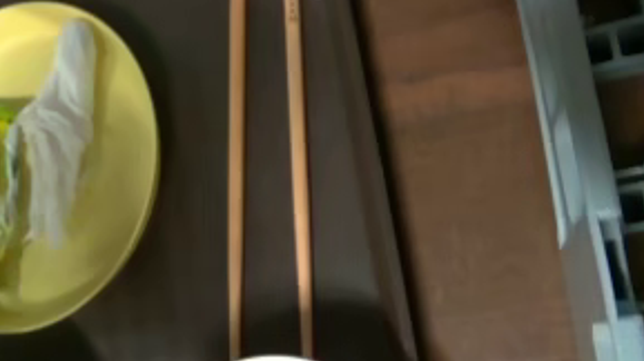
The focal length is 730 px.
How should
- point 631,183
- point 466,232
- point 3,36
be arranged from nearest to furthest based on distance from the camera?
point 631,183 < point 466,232 < point 3,36

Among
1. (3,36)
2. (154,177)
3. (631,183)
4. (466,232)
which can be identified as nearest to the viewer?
(631,183)

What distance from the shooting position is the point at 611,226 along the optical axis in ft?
0.766

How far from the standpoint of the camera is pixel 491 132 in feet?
1.104

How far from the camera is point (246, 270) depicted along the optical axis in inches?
13.89

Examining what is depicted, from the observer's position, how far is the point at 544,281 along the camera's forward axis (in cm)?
31.8

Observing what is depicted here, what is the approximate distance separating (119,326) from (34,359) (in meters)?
0.059

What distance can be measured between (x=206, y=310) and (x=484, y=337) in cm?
13.3

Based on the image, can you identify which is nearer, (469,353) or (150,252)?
(469,353)

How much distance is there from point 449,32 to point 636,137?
9.4cm

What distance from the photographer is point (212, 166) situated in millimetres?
368

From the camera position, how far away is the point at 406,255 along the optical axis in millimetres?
336

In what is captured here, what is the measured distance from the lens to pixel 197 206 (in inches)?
14.45

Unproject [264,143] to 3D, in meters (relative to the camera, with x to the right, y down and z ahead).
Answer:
(-0.030, -0.018, 0.362)

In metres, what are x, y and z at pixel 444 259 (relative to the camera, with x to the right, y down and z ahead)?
(0.054, 0.036, 0.331)

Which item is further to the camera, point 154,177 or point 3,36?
point 3,36

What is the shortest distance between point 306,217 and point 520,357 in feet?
0.373

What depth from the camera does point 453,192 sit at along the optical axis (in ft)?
1.103

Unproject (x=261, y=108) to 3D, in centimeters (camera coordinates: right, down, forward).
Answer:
(-3.1, -3.6, 36.6)

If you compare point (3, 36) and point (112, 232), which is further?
point (3, 36)

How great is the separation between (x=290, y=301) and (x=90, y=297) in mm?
103

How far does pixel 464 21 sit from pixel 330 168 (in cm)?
9.0

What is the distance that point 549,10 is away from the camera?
0.241 m
